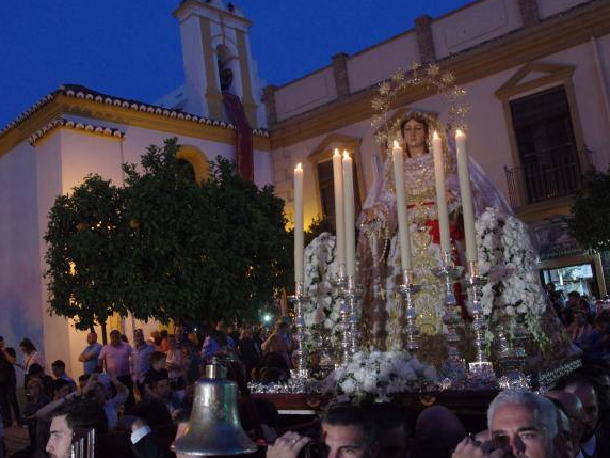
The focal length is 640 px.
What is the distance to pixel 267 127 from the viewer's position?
62.5 feet

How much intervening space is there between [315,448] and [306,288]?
253 centimetres

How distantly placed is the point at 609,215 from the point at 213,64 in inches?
436

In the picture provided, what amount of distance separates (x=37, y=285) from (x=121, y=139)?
3.68 meters

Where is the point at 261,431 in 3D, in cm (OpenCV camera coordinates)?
(-17, 78, 245)

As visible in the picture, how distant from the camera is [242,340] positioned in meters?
9.54

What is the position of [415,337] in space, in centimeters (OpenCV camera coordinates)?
(60, 59, 350)

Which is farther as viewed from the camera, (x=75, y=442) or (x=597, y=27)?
(x=597, y=27)

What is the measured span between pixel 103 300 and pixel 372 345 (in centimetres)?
577

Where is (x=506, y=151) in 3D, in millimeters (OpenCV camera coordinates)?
(4650, -1799, 14918)

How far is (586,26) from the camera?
1381cm

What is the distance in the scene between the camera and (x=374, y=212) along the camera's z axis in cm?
471

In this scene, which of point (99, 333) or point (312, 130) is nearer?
point (99, 333)

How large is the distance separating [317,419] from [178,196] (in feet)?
21.8

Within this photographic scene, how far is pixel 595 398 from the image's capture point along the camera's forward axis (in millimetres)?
2866

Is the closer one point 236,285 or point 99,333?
point 236,285

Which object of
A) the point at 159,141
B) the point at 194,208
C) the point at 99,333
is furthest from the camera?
the point at 159,141

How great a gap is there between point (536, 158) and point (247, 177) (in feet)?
23.2

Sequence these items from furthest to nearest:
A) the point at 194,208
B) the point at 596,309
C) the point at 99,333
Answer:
the point at 99,333 → the point at 596,309 → the point at 194,208

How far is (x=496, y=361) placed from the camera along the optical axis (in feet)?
11.9

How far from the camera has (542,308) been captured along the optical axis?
12.3 feet

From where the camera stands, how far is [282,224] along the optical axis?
11.5 metres

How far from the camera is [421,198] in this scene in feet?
15.4
